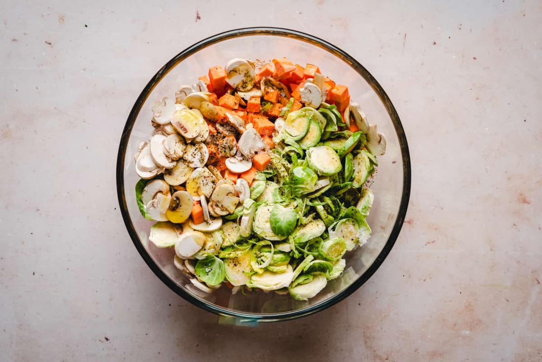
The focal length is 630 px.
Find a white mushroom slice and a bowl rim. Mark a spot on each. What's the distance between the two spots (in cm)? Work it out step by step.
White mushroom slice: at (160, 152), depth ≈ 54.7 cm
Bowl rim: at (376, 90), depth ≈ 58.2 cm
Gap in the image plane ≈ 20.3 cm
Depth gap = 58.2 − 54.7 = 3.5 cm
Straight-line distance = √(gap in the image plane² + depth gap²) = √(20.3² + 3.5²) = 20.6 cm
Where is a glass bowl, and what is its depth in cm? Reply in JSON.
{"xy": [381, 185], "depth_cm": 60.1}
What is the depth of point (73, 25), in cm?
63.7
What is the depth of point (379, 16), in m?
0.641
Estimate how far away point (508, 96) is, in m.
0.651
